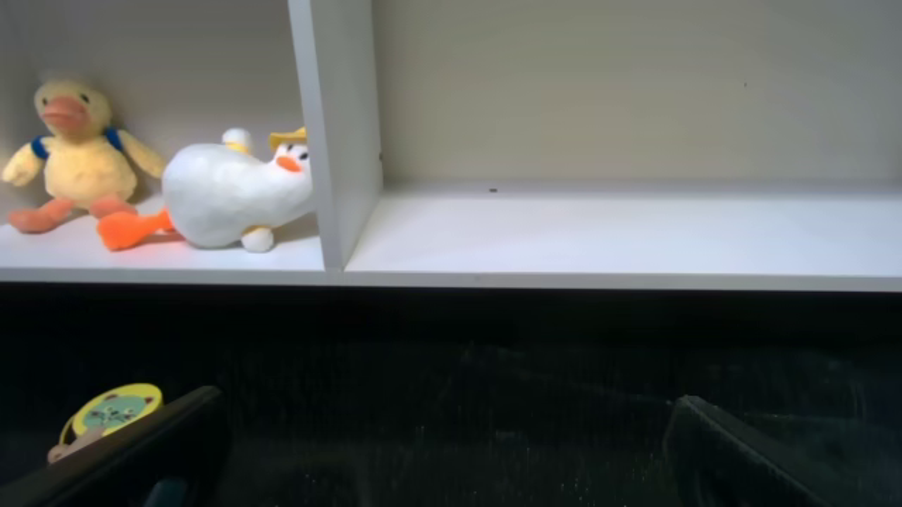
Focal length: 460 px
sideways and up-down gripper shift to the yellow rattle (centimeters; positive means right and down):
-22.0, +15.6
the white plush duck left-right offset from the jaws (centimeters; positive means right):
-15.8
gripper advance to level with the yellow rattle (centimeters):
13.6
